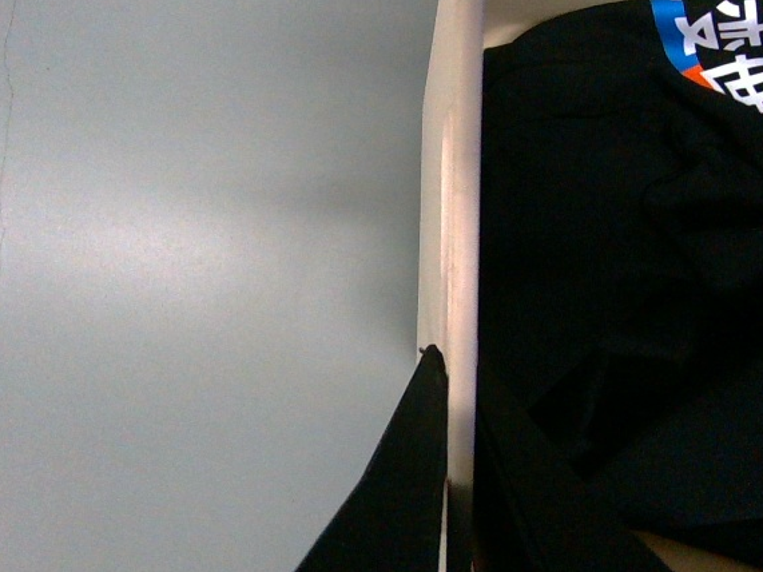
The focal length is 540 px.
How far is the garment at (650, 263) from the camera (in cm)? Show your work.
Real size ≈ 21.8 cm
Opposite edges: (650, 2), (650, 529)
Size in the image = 529 − 2 = 527 px
Distance from the camera = focal length × real size ÷ size in the image = 540 × 21.8 ÷ 527 = 22.3 cm
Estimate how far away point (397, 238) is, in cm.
28.8
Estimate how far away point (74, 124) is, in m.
0.281
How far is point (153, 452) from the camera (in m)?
0.302
